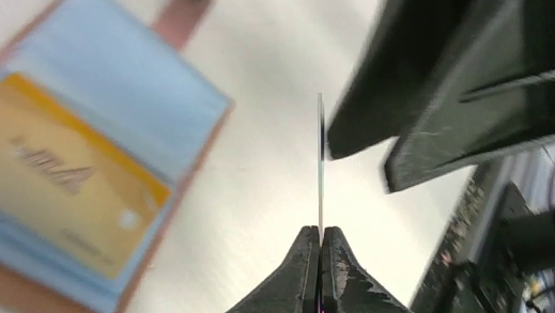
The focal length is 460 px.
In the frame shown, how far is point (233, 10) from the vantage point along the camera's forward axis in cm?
33.8

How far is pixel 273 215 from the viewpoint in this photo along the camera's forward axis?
0.289 meters

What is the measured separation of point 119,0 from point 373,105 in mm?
171

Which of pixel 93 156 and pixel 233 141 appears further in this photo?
pixel 233 141

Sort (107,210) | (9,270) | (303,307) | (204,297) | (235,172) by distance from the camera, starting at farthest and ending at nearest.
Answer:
1. (235,172)
2. (204,297)
3. (107,210)
4. (9,270)
5. (303,307)

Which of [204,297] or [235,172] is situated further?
[235,172]

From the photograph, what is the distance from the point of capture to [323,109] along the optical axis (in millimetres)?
363

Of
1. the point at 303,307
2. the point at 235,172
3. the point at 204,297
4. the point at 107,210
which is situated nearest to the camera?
the point at 303,307

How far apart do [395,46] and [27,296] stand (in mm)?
176

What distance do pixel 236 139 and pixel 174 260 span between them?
0.089 metres

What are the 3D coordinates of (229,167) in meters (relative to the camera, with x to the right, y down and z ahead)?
(-0.028, 0.007, 0.282)

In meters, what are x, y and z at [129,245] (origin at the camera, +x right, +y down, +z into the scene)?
(-0.067, 0.041, 0.217)

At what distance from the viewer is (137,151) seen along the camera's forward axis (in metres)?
0.237

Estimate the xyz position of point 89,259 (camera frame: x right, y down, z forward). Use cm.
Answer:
(-7.9, 4.4, 20.4)

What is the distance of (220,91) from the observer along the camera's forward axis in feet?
0.921

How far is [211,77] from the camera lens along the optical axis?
300mm

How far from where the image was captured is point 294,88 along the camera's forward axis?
1.146ft

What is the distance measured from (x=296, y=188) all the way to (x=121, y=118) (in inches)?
4.84

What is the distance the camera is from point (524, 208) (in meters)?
0.521

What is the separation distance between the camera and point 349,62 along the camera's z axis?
413mm

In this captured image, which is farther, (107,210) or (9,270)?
(107,210)

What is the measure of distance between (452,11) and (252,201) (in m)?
0.155

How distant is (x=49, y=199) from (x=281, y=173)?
0.472 ft
